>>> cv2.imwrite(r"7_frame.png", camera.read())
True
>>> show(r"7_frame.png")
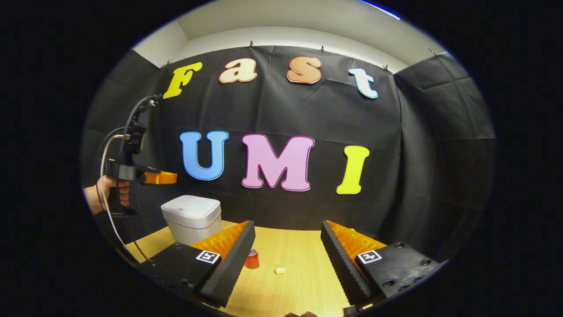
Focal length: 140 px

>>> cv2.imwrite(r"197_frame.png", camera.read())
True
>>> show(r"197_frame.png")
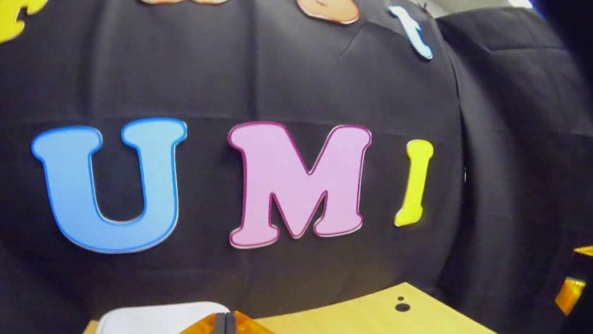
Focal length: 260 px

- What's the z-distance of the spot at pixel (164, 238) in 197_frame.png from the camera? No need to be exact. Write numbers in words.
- four hundred seventy-three millimetres
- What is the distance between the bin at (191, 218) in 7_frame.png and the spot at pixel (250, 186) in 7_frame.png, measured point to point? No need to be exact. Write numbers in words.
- three hundred eighty-nine millimetres
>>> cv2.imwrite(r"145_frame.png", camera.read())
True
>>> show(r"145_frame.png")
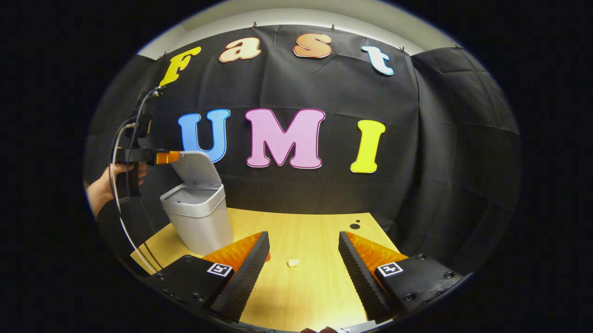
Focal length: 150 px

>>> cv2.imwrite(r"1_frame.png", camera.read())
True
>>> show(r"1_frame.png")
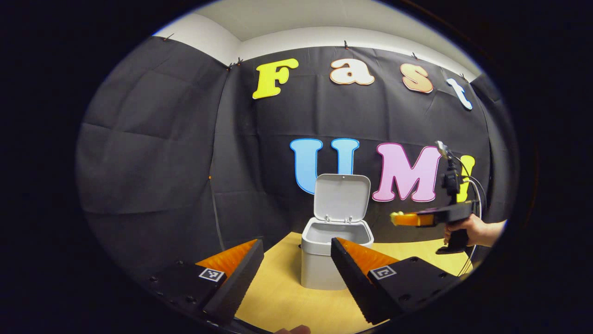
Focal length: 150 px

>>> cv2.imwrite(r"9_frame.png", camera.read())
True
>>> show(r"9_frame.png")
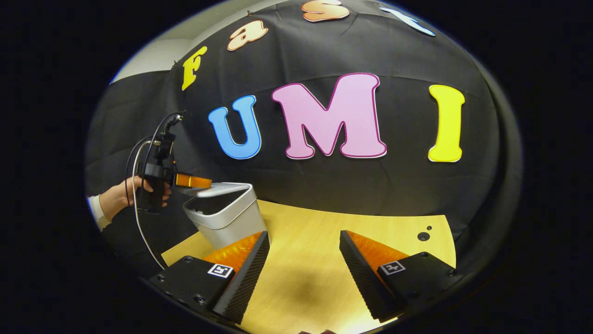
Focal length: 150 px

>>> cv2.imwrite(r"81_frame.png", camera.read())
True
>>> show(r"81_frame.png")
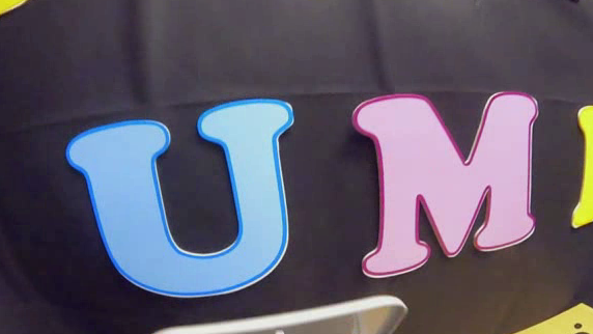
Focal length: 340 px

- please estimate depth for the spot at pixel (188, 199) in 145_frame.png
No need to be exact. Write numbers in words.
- five hundred sixteen millimetres
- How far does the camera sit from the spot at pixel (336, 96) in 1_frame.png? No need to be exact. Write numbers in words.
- six hundred forty-five millimetres
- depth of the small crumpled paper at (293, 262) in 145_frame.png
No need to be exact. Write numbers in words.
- four hundred fifty-two millimetres
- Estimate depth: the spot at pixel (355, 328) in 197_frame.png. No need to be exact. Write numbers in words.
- six hundred twenty-one millimetres
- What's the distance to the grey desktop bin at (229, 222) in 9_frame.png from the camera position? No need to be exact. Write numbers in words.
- three hundred forty-six millimetres
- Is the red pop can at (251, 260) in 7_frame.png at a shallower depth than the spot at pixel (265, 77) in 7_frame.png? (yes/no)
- yes
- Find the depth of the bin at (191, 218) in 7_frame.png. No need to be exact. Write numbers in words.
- three hundred fifty-nine millimetres
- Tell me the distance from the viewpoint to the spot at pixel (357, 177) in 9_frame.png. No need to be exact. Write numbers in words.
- five hundred two millimetres
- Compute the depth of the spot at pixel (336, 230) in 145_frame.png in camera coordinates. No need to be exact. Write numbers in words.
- six hundred eighty-one millimetres
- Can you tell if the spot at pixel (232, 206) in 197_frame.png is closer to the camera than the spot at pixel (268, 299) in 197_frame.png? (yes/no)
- yes
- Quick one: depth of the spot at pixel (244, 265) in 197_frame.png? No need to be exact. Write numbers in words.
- five hundred sixty-nine millimetres
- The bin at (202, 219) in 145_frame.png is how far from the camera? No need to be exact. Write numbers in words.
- three hundred seventy-one millimetres
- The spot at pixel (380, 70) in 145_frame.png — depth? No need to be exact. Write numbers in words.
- five hundred sixty millimetres
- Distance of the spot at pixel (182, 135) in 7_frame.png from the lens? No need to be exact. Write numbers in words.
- six hundred seventy-nine millimetres
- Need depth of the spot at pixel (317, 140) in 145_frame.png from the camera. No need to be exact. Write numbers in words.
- six hundred sixty millimetres
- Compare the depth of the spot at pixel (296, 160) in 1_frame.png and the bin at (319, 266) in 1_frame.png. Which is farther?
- the spot at pixel (296, 160) in 1_frame.png
